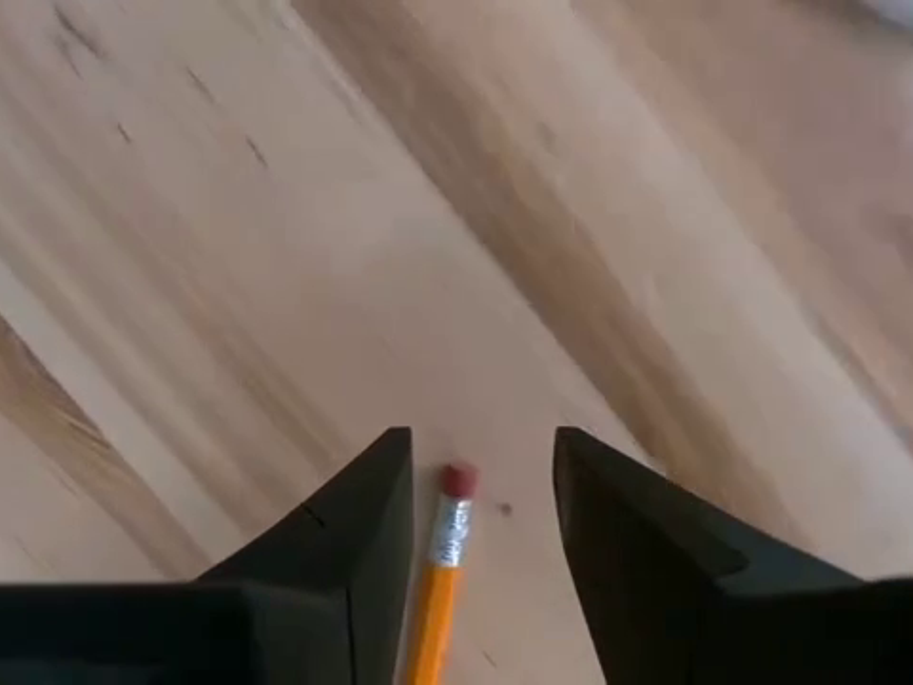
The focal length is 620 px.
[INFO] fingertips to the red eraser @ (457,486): 0.8 in
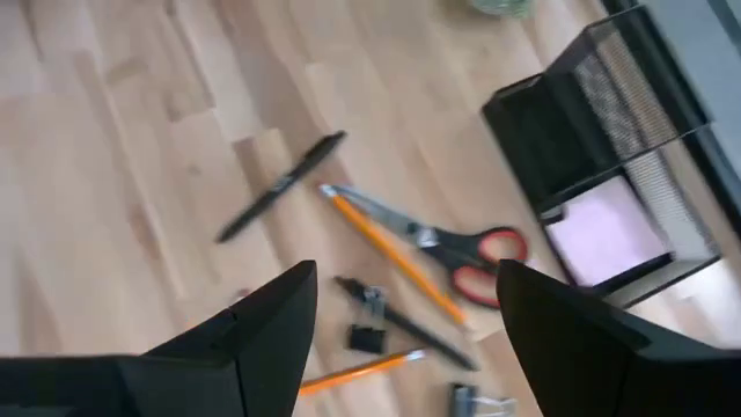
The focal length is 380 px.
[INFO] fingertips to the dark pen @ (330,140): 9.8 in
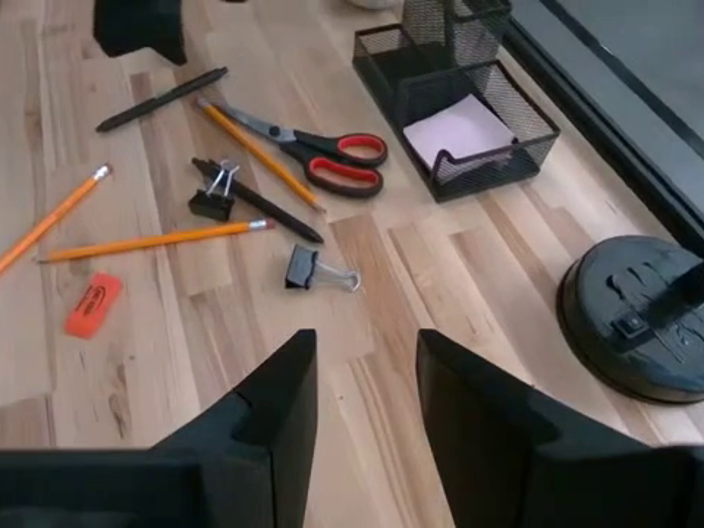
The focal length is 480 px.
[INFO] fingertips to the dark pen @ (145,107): 16.7 in
